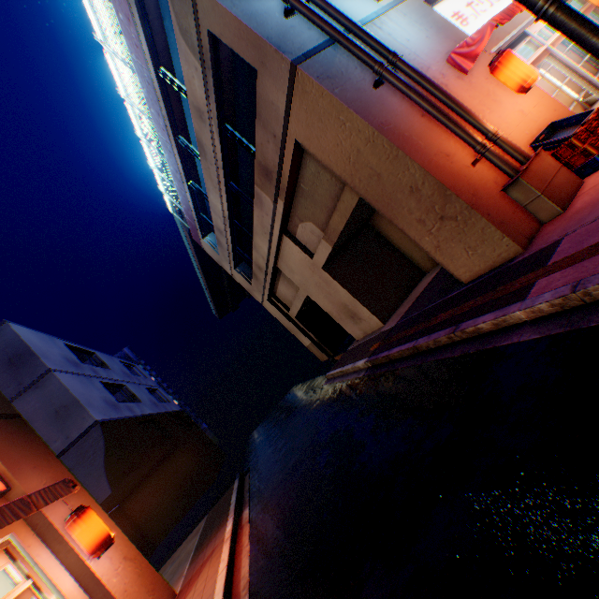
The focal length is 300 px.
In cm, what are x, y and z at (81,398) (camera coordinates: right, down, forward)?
(-921, 418, 1267)

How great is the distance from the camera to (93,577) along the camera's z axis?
5.58 metres

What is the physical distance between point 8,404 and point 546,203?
12.6m

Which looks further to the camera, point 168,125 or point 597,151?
point 168,125

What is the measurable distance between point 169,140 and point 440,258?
12058mm

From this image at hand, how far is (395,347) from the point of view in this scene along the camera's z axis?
25.0 ft

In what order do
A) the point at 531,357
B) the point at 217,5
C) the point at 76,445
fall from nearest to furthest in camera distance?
the point at 531,357 → the point at 217,5 → the point at 76,445

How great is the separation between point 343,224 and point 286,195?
7.08 feet

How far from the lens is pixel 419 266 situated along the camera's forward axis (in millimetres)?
12508

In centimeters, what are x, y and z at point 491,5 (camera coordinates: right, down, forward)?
(538, -824, 838)

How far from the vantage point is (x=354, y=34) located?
6.25 m

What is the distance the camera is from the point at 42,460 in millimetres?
6828

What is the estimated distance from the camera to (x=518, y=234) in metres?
5.54

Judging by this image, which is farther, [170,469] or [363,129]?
[170,469]

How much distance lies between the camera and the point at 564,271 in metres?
3.76

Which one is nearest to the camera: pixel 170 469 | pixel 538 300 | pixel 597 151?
pixel 538 300

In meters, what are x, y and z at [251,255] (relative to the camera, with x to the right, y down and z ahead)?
(-2.83, -2.61, 17.59)

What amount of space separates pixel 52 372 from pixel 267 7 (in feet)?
48.2

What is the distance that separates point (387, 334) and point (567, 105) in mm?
10040

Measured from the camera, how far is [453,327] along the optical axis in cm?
543

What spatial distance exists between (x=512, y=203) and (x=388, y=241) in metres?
7.02

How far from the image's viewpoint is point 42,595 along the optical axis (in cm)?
503

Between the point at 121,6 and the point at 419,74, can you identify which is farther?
the point at 121,6
